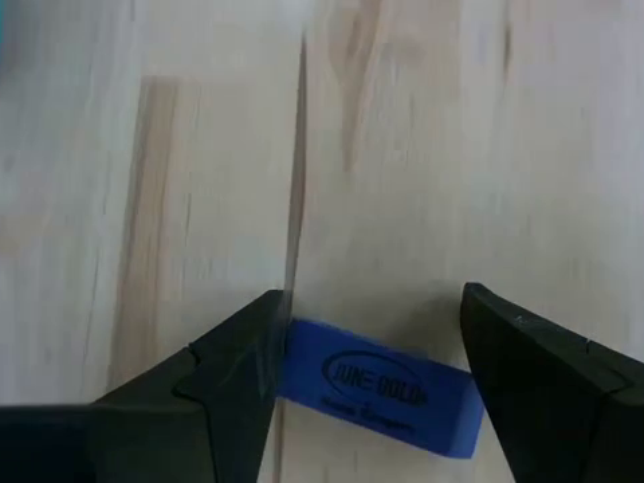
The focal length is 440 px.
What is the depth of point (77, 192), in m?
0.107
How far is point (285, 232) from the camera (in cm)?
10.5
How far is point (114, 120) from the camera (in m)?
0.108
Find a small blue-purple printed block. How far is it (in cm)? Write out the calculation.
Position in the image: (379, 385)
Edge pixels: (284, 355), (481, 423)
Size in the image = sqrt((481 - 284)^2 + (423 - 355)^2) = 208 px
True size ≈ 4.5 cm
Distance from the camera = focal length * true size / size in the image = 440 * 4.5 / 208 = 9.5 cm
